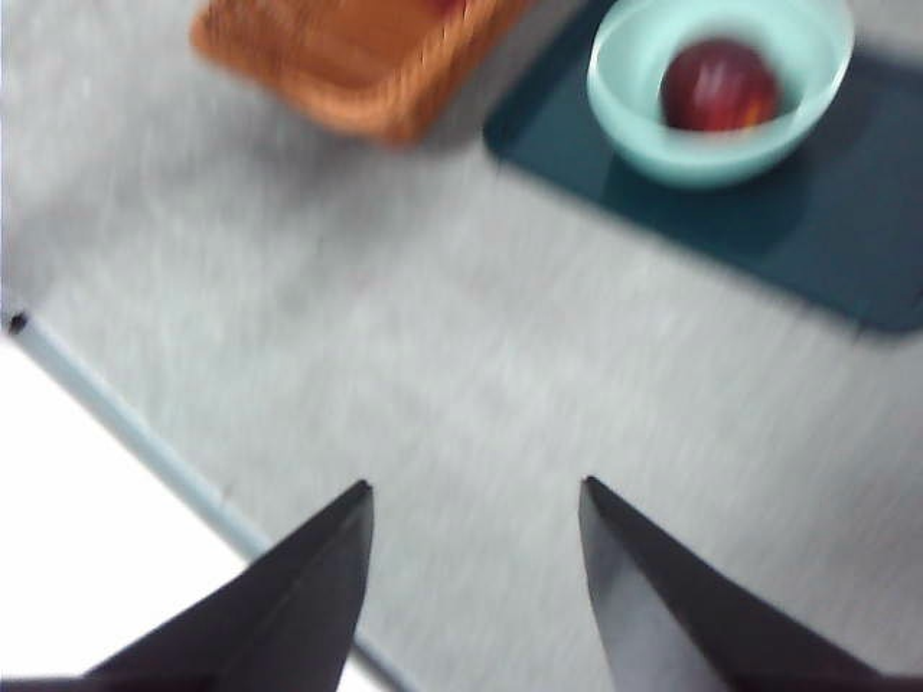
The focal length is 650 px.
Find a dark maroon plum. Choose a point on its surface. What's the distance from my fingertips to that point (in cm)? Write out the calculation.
Where the fingertips would meet: pixel (478, 499), depth ≈ 12.3 cm
Dark maroon plum: pixel (717, 84), depth ≈ 32.5 cm
Forward = object depth - fingertip depth = 32.5 - 12.3 = 20.2 cm
Right of the fingertips ≈ 12.1 cm
Down from the fingertips ≈ -15.9 cm
Distance = sqrt(forward^2 + right^2 + down^2) = sqrt(20.2^2 + 12.1^2 + (-15.9)^2) = 28.4 cm
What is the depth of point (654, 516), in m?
0.296
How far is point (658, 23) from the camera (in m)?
0.364
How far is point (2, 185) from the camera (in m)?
0.512
